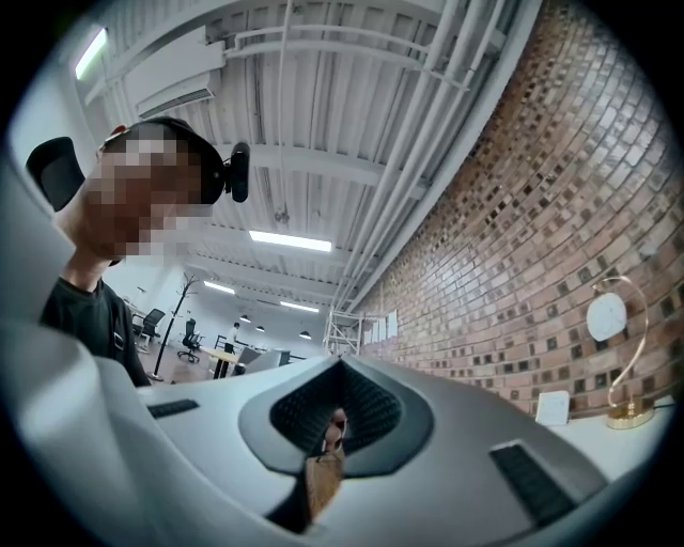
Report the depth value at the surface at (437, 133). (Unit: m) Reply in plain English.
The camera depth at the surface at (437, 133) is 0.92 m.
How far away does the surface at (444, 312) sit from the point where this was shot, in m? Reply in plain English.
The distance from the camera to the surface at (444, 312) is 1.01 m.
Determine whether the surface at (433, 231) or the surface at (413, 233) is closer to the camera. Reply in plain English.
Of the surface at (433, 231) and the surface at (413, 233), the camera is closer to the surface at (433, 231).
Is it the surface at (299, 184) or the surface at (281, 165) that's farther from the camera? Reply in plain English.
Between the surface at (281, 165) and the surface at (299, 184), the one that lies farther from the camera is the surface at (299, 184).
